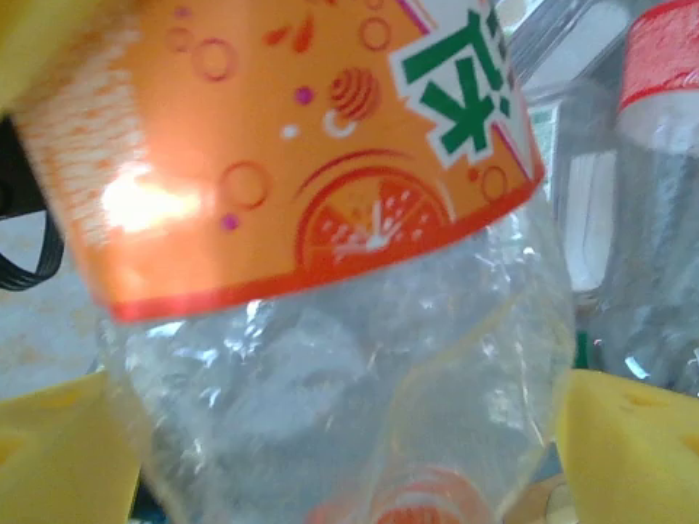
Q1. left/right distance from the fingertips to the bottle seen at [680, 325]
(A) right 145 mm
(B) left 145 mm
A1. (A)

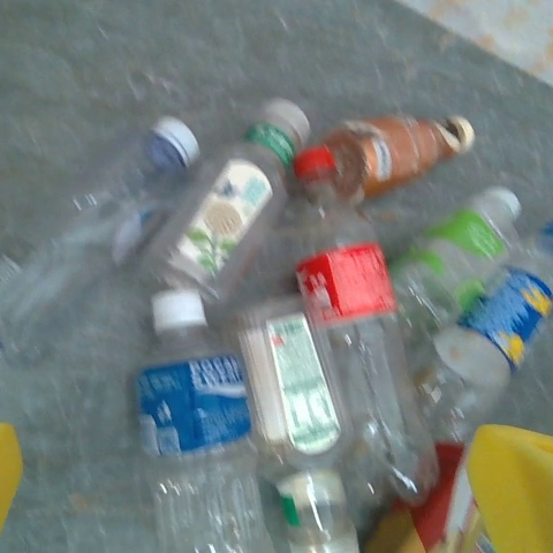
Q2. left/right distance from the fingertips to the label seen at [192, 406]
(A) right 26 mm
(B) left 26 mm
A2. (B)

